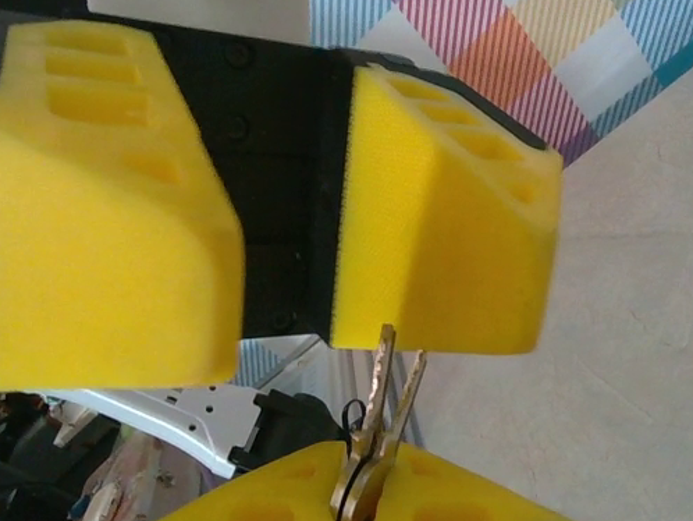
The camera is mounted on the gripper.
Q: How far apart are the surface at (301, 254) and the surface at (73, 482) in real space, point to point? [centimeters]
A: 352.0 cm
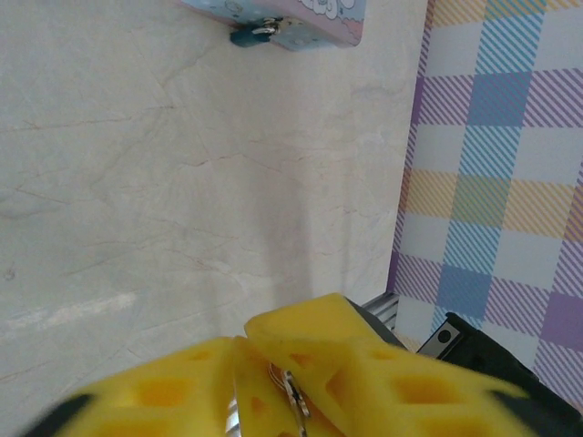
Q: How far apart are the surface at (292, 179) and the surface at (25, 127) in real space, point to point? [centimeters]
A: 26.2 cm
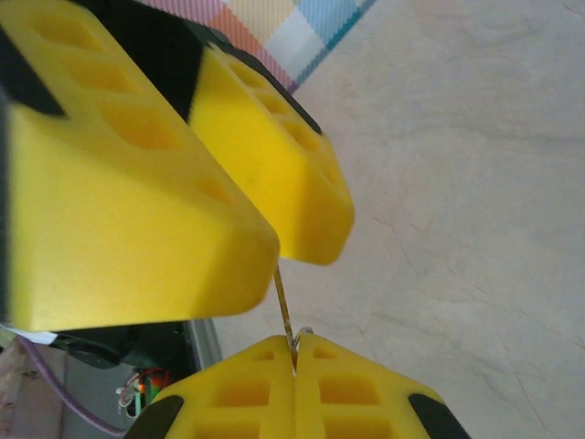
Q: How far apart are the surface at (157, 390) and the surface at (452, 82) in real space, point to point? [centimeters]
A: 48.4 cm
